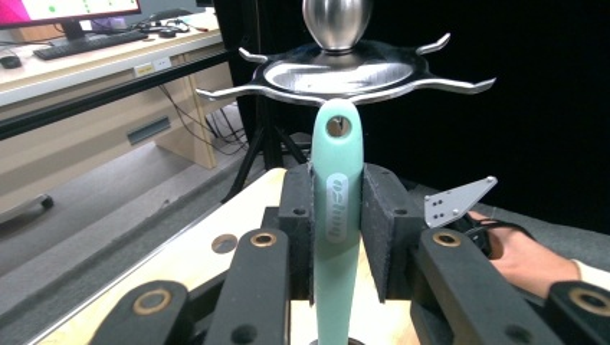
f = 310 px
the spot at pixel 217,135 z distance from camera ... 214.6 centimeters
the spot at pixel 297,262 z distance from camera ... 7.9 centimeters
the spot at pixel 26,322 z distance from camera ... 117.5 centimeters
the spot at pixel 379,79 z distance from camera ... 13.4 centimeters
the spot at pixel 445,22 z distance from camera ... 107.4 centimeters
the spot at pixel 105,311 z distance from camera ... 48.2 centimeters
